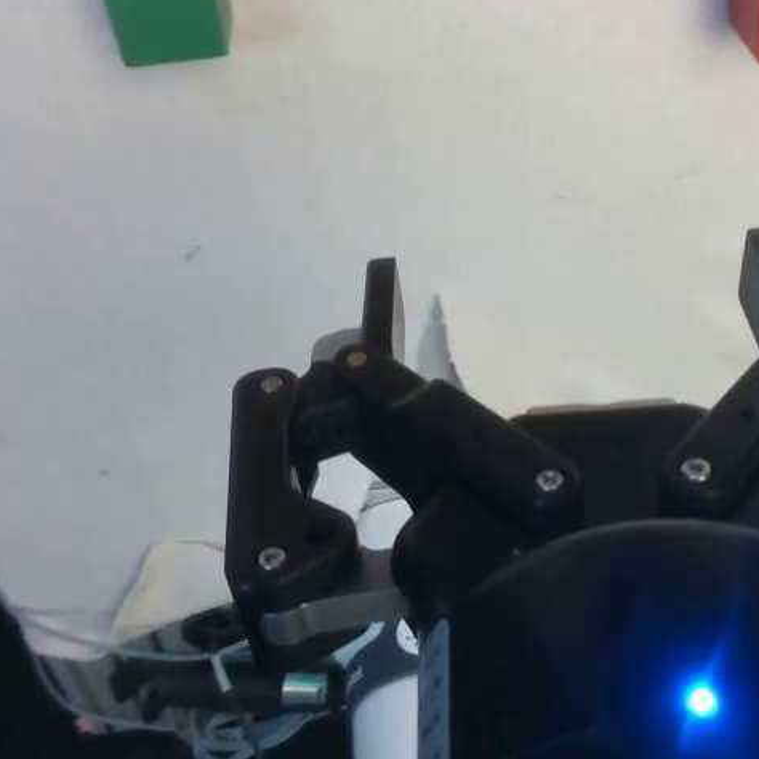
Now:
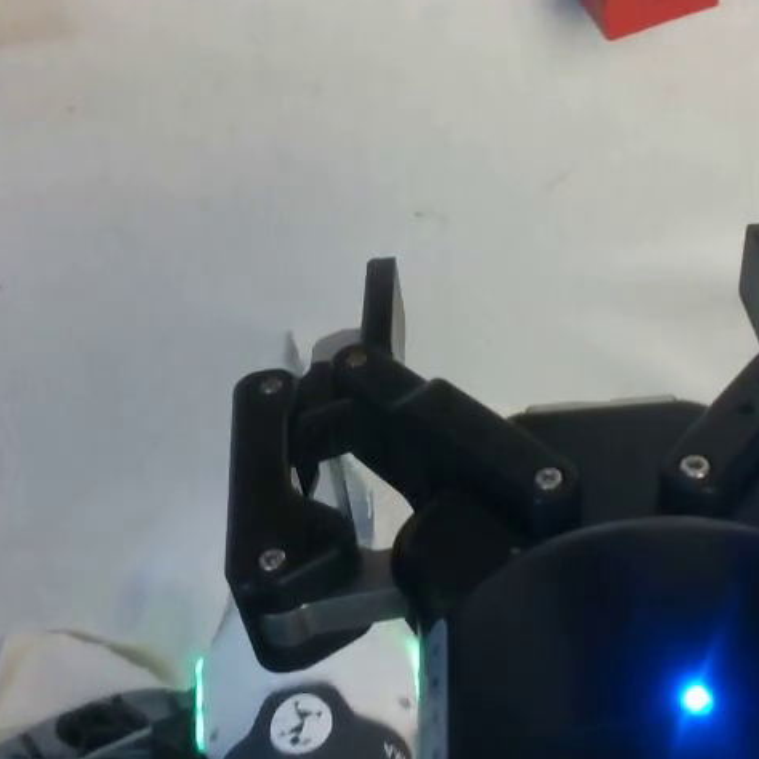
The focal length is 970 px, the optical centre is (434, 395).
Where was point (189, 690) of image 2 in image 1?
hidden
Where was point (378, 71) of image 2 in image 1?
[547, 76]
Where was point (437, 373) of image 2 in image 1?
[559, 336]
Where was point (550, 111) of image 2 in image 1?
[690, 114]
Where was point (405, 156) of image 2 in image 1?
[560, 148]
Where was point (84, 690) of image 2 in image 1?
[213, 596]
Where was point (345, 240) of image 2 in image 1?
[496, 218]
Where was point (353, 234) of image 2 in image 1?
[504, 213]
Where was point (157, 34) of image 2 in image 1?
[366, 39]
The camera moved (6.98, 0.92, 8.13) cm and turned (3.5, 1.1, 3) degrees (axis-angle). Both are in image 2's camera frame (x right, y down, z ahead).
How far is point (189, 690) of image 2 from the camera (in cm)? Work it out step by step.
In image 1: hidden, so can't triangulate
Depth by eye ≈ 76.8 cm
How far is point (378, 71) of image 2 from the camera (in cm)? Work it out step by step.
In image 1: (547, 76)
Lens distortion: small
Without the rotation = (547, 76) rotated by (-3.5, -1.1, -3) degrees = (511, 136)
Disparity in x = 511 - 378 = 133 px
Pixels from centre = 511 - 434 = 77 px
Depth = (focal length * move right - pixels from centre * move ahead) / disparity = (970 * 6.98 - 77 * 8.13) / 133 = (6770.6 - 626.01) / 133 = 6144.59 / 133 = 46.2 cm
